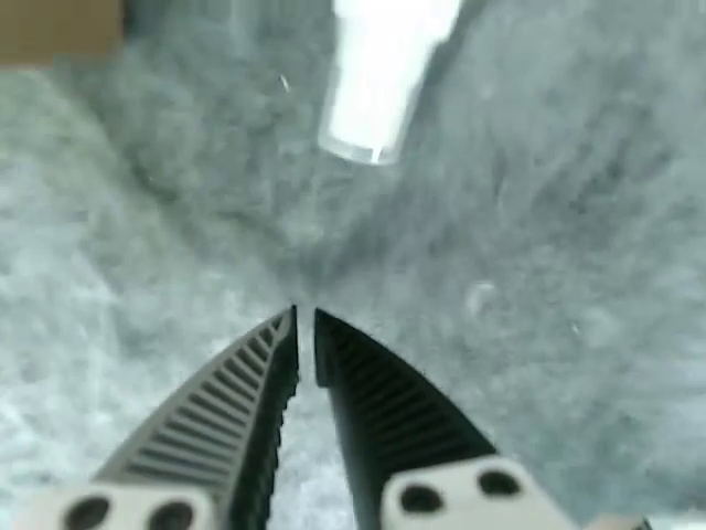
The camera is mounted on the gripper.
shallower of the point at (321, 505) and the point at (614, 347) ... point at (614, 347)
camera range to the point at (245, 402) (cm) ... 10
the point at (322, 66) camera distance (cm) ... 10
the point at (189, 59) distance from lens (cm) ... 10
